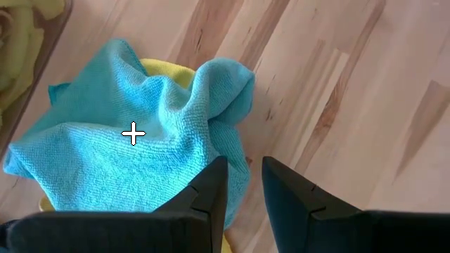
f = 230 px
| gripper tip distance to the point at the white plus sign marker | 0.10 meters. |
